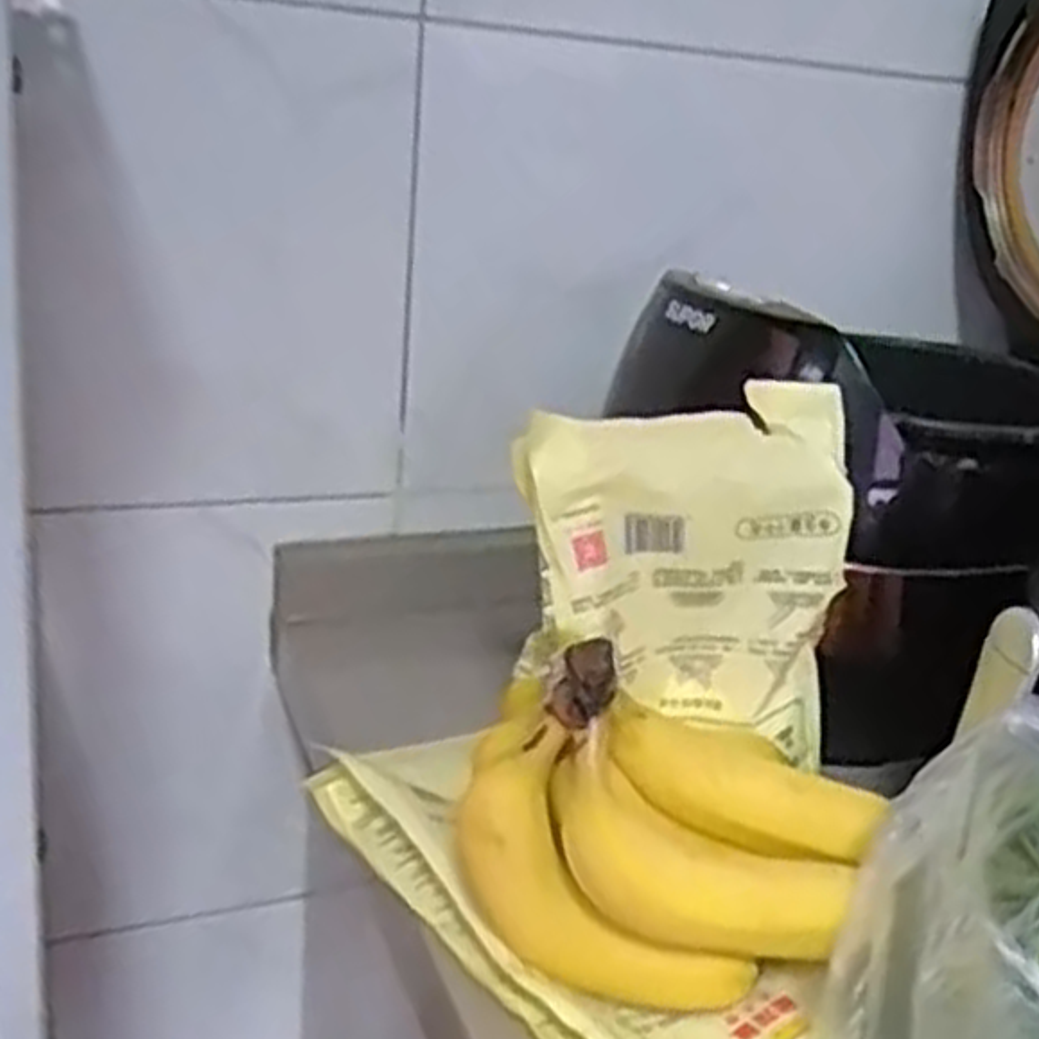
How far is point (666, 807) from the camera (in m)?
0.492
